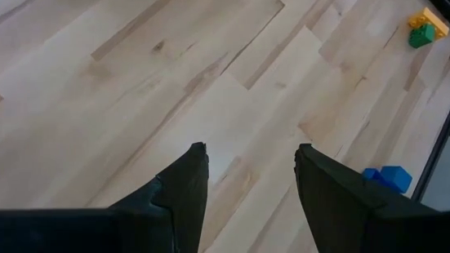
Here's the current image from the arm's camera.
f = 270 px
Operator: Which direction, left or right, aligns the end effector with the blue block located at (395, 175)?
Robot: Right.
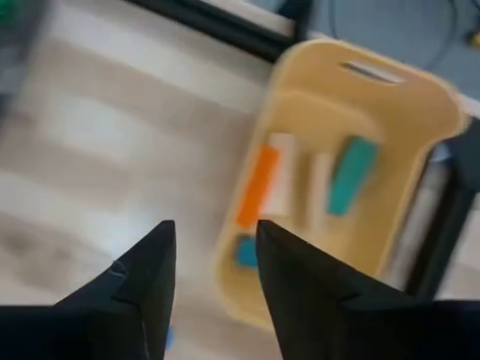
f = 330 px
Operator: Which direction, left or right, aligns the end effector with the orange bar located at (268, 153)?
Robot: Right.
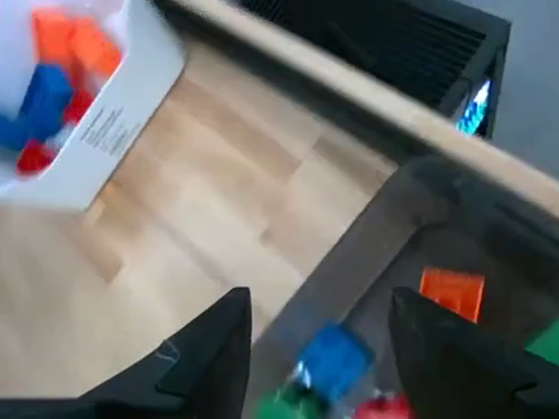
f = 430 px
Operator: Which direction, left or right, aligns the end effector with the blue block located at (334, 359)?
Robot: Right.
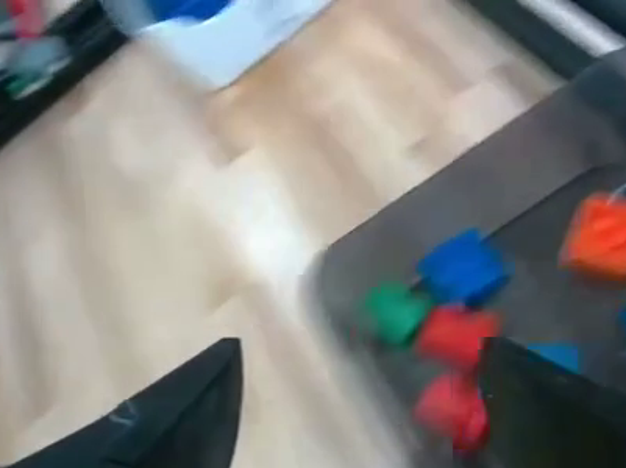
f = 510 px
Operator: Which direction, left or right, aligns the end effector with the blue block located at (464, 272)?
Robot: Right.
